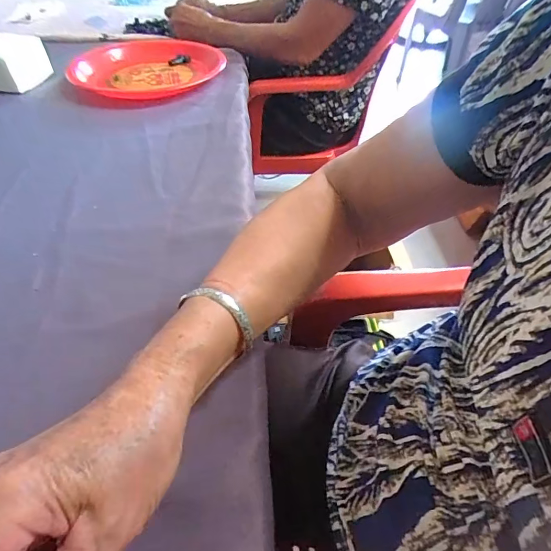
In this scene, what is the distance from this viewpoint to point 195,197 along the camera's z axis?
454mm

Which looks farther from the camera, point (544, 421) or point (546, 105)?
point (546, 105)

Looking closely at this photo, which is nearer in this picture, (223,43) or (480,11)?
(223,43)

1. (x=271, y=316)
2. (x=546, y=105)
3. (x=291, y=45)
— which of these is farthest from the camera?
(x=291, y=45)

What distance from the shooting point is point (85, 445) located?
176 mm

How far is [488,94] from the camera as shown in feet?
0.716

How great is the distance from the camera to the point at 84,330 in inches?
12.86

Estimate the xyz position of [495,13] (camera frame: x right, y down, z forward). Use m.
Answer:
(1.007, -1.201, 1.882)

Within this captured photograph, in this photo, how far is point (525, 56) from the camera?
8.09 inches

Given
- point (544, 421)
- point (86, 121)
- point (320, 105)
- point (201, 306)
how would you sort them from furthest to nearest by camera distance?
point (320, 105)
point (86, 121)
point (201, 306)
point (544, 421)

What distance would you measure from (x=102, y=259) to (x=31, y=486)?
0.259 m

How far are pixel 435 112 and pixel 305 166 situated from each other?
74.7 cm

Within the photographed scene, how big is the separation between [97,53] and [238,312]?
686mm

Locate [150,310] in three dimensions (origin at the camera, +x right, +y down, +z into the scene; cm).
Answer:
(-10.3, 2.9, 33.8)

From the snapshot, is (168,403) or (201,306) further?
(201,306)

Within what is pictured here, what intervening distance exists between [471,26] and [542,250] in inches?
86.49

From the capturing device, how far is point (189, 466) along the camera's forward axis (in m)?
0.246

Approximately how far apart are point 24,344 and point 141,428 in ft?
0.601

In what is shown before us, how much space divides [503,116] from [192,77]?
2.049ft

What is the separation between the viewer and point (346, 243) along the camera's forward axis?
331mm

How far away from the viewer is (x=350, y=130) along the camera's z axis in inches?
37.09

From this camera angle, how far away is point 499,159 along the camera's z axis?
22.3cm

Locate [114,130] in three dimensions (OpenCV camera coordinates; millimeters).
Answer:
(-229, -207, 585)
